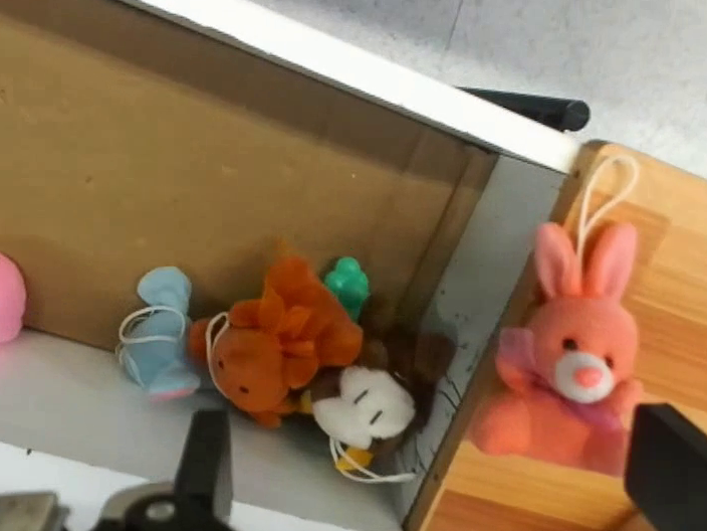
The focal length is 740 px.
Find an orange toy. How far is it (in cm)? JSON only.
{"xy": [284, 333], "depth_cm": 28.7}
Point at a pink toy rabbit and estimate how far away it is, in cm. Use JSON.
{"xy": [556, 418], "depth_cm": 22.6}
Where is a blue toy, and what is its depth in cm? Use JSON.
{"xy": [155, 326], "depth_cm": 31.6}
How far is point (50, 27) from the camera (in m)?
0.287
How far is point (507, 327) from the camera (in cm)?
24.6
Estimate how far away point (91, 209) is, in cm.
31.3
